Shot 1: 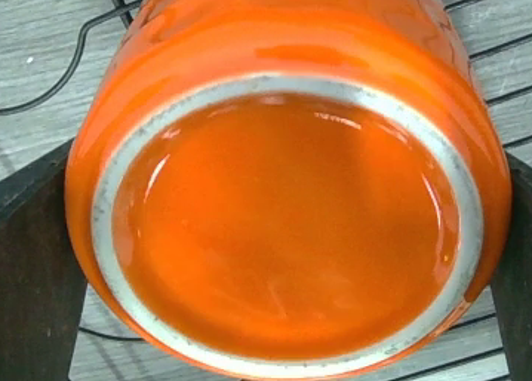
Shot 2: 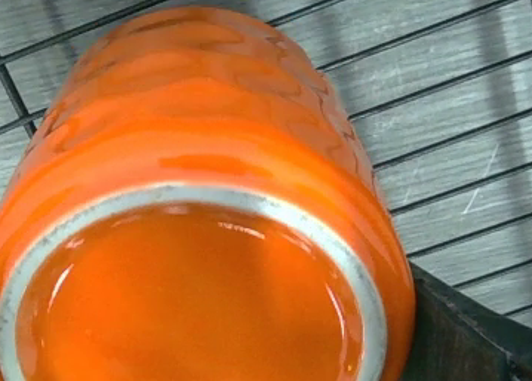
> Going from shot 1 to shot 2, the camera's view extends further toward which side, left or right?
right
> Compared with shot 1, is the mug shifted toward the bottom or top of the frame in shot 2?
bottom
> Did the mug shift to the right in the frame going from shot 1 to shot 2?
no
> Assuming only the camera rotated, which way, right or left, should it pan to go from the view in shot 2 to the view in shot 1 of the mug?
left
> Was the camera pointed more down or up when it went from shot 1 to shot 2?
up
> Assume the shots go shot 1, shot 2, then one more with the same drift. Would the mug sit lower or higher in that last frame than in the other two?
lower
